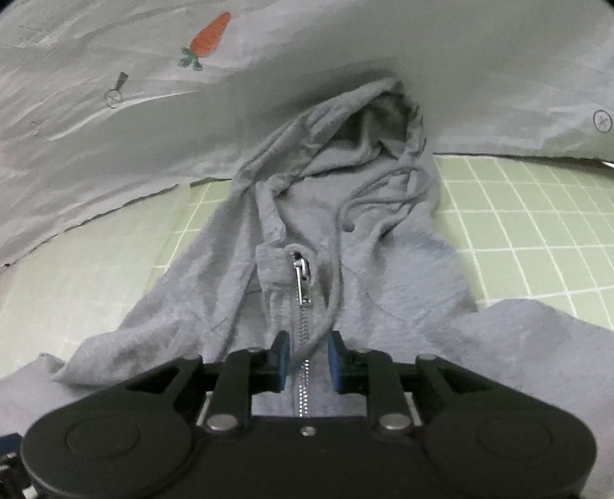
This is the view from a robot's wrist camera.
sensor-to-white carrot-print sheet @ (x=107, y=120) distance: 285 millimeters
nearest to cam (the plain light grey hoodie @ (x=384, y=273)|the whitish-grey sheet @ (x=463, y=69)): The plain light grey hoodie
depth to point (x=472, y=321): 140 millimeters
